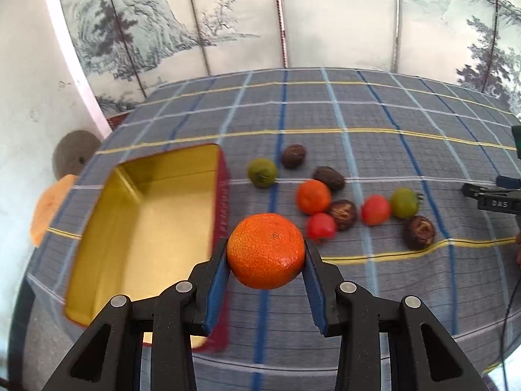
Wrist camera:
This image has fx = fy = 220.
### Tell me the width of the large orange tangerine at (266, 251) in the real world.
38 mm

### Which is further off, the large orange tangerine at (266, 251) or the painted folding screen at (300, 6)?
The painted folding screen

